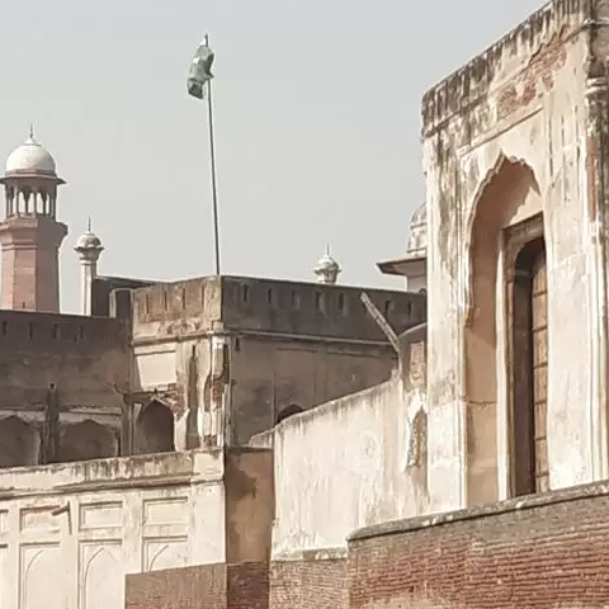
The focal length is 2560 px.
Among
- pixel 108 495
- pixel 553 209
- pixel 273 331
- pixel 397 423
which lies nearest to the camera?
pixel 553 209

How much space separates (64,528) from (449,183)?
9.11 metres

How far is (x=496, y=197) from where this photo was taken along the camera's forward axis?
16407 mm

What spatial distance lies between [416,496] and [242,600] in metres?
1.61

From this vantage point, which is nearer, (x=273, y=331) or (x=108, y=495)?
(x=108, y=495)

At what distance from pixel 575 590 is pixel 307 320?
25.5 meters

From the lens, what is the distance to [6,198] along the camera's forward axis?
181ft

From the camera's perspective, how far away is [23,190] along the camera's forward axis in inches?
2168

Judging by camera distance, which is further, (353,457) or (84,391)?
(84,391)

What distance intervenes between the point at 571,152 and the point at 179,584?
6.06 meters

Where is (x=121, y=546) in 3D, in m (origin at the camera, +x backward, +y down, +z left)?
(-23.93, 2.26, 1.72)

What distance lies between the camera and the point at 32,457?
3808cm

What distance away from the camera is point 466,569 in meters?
13.7

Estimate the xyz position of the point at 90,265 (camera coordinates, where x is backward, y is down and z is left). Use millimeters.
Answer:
(-51380, -777, 4294)

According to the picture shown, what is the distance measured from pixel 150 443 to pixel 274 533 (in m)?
16.8

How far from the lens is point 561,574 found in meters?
12.4

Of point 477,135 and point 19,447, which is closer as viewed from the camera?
point 477,135

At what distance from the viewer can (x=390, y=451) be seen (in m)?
19.5

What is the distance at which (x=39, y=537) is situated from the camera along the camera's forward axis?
998 inches

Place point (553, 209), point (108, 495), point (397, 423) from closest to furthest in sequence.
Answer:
point (553, 209) → point (397, 423) → point (108, 495)

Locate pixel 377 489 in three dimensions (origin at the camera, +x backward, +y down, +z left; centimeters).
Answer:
(-1976, 143, -56)

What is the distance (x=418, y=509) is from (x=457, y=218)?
2789 mm

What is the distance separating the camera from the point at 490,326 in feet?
54.4
